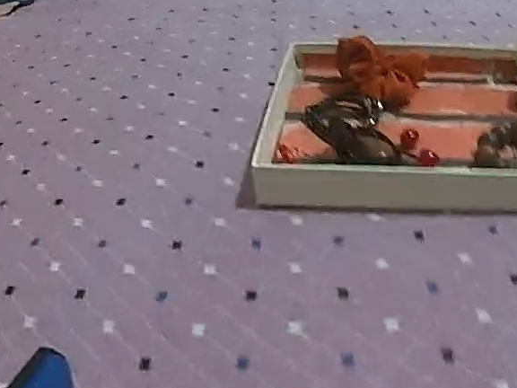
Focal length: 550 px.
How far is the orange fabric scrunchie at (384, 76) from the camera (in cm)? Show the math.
Actual size ≈ 8.3 cm
Opposite edges: (335, 59), (418, 85)
Size in the image = √((418 − 335)² + (85 − 59)²) = 87 px
Depth = focal length × actual size ÷ size in the image = 550 × 8.3 ÷ 87 = 52.5 cm
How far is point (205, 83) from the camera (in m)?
0.589
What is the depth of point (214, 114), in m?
0.522
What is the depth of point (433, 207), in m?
0.377
